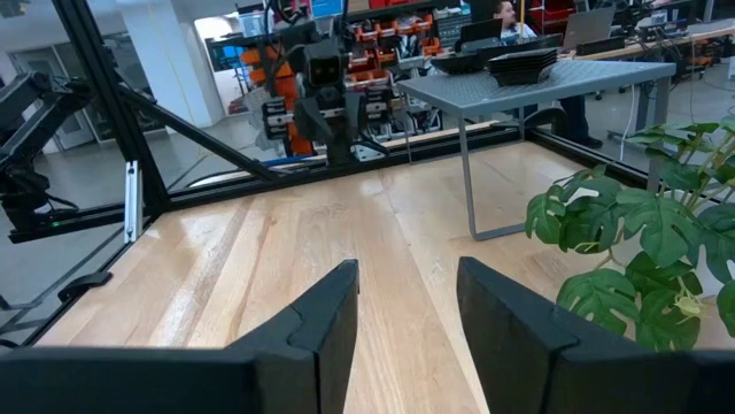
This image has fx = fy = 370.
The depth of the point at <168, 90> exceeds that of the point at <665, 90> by 350.0 centimeters.
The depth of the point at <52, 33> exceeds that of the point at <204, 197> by 305.4 centimeters.
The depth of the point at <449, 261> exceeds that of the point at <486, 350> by 31.9 centimeters.
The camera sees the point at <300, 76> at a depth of 53.2 centimeters.
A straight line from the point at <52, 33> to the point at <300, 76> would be 475.4 centimeters long.
